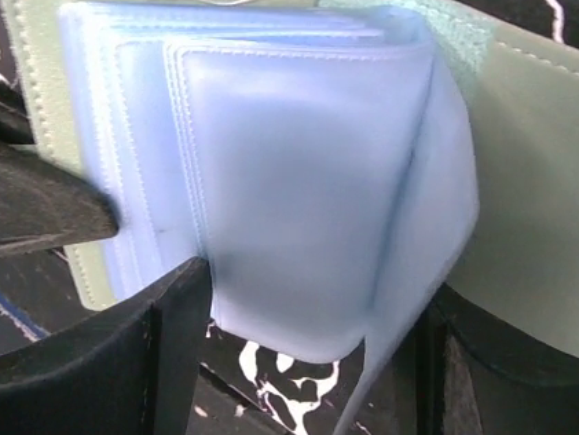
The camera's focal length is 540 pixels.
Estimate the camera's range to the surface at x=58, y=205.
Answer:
12.8 centimetres
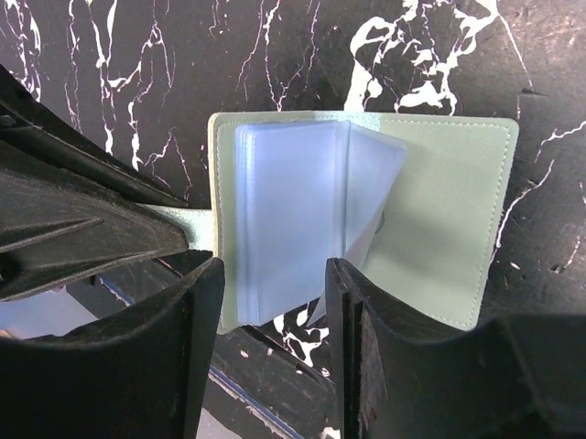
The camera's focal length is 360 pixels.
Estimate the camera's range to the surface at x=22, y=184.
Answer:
12.4 centimetres
